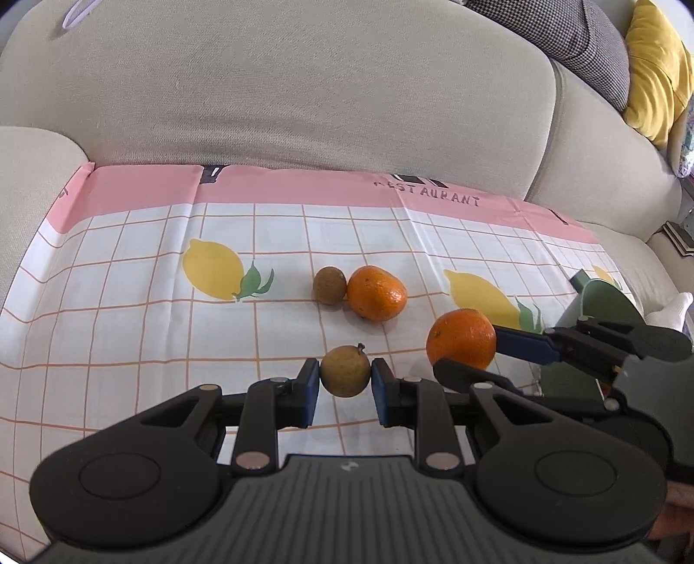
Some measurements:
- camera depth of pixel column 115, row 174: 12.6 inches
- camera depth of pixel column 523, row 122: 17.5 inches
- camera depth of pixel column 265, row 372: 8.4 inches
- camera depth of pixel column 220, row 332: 8.7 inches
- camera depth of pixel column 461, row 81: 15.2 inches
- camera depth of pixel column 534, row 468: 2.0 inches
